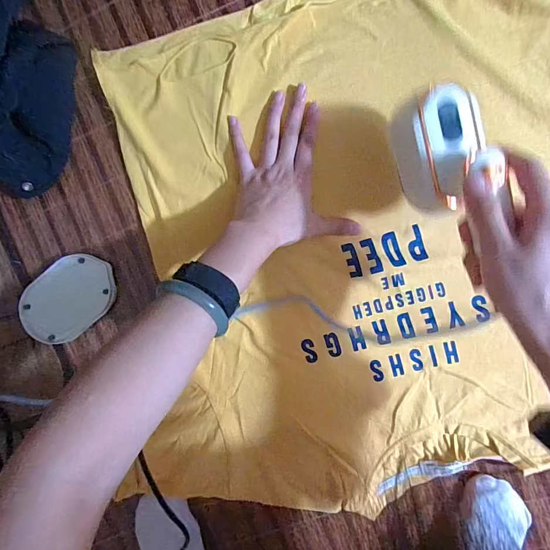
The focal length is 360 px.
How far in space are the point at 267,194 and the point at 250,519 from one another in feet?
1.38

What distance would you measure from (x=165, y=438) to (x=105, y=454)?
0.845ft

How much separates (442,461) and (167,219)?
445 mm

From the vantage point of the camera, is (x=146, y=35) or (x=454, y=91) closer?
(x=454, y=91)

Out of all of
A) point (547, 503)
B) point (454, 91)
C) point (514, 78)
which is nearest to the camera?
point (454, 91)

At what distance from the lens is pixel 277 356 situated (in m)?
0.44

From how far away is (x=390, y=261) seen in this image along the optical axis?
0.42 meters

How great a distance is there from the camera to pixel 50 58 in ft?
1.32

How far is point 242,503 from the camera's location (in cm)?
47.1

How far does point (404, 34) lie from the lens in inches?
15.64

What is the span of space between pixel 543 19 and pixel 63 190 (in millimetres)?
575

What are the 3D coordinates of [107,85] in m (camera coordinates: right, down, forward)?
(-0.196, -0.222, 0.419)

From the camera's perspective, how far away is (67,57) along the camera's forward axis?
0.41 m

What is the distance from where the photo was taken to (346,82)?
1.325 feet

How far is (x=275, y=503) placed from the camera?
1.531 ft

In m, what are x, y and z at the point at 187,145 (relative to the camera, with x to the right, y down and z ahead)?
(-0.105, -0.155, 0.429)

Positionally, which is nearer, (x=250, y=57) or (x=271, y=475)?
(x=250, y=57)

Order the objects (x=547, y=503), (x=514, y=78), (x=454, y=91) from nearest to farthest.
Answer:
(x=454, y=91)
(x=514, y=78)
(x=547, y=503)

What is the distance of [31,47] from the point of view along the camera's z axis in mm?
386

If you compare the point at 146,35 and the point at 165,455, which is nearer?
the point at 146,35

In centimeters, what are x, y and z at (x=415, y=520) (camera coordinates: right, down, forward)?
(17.7, 31.0, 45.2)

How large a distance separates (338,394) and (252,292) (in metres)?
0.16

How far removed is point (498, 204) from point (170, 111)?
0.36m
